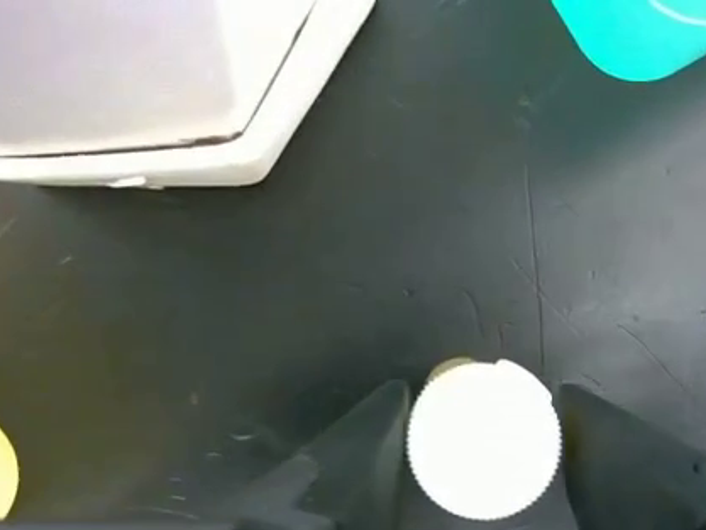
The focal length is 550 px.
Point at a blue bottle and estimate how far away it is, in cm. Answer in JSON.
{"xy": [642, 36], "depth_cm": 11.7}
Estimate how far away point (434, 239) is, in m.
0.173
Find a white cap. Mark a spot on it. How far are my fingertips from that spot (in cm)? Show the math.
Where the fingertips would meet: at (485, 406), depth ≈ 11.0 cm
White cap: at (485, 430), depth ≈ 10.9 cm
Forward = object depth - fingertip depth = 10.9 - 11.0 = -0.1 cm
Right of the fingertips ≈ 0.0 cm
Down from the fingertips ≈ 0.5 cm
Straight-line distance = √(forward² + right² + down²) = √((-0.1)² + 0.0² + 0.5²) = 0.5 cm
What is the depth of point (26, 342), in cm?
17.1
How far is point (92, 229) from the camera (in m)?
0.173
